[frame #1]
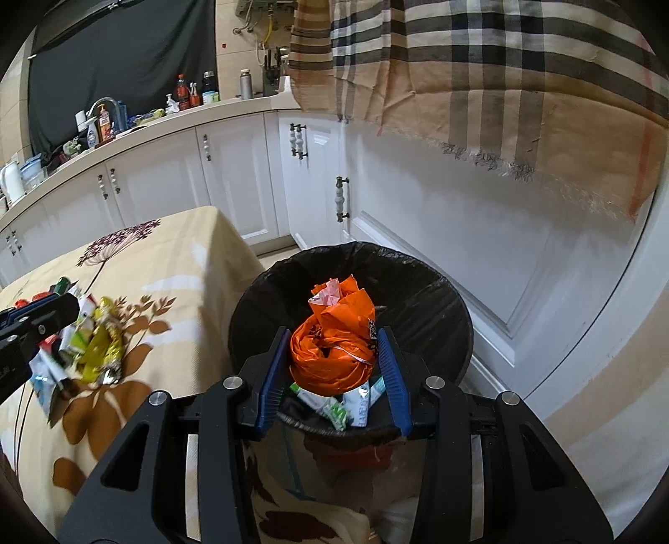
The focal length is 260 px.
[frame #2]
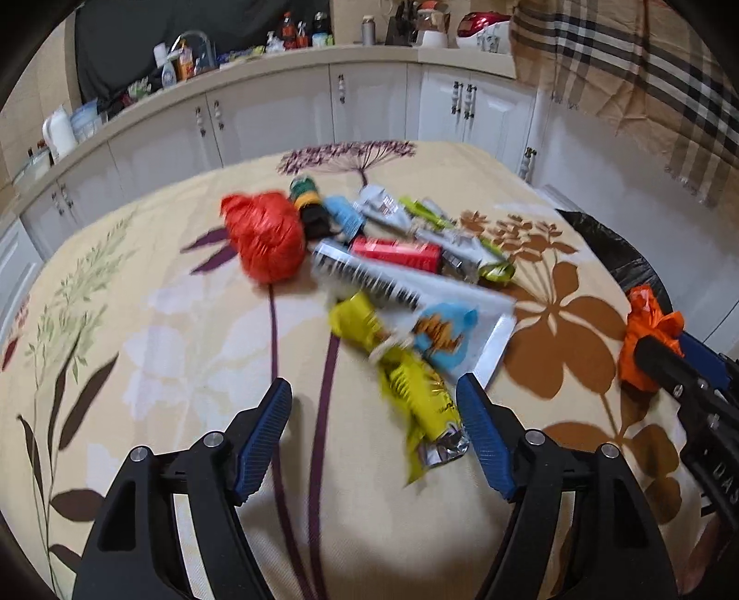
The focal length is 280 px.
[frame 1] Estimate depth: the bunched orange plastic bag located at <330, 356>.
Approximately 10.8 cm
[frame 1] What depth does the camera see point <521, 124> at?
Approximately 15.8 cm
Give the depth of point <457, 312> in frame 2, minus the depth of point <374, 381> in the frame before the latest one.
-20.6 cm
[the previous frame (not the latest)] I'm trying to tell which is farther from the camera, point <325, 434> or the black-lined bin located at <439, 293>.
The black-lined bin located at <439, 293>
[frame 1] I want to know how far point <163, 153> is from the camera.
Approximately 80.5 cm
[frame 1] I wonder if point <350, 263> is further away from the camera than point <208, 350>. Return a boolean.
True
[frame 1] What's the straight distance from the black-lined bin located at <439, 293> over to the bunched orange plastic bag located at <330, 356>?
Approximately 24.1 cm
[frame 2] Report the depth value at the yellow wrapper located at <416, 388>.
Approximately 10.7 cm
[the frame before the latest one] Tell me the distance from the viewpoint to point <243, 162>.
Approximately 100.5 cm
